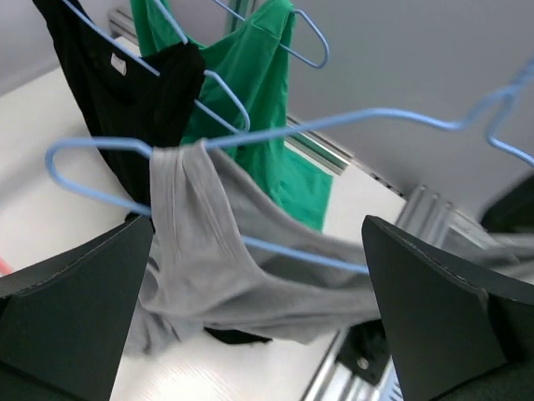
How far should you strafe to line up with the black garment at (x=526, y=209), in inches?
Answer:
Estimate: 5.9 inches to the right.
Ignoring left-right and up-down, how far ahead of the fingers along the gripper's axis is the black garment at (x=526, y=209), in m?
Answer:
Looks like 0.036 metres.
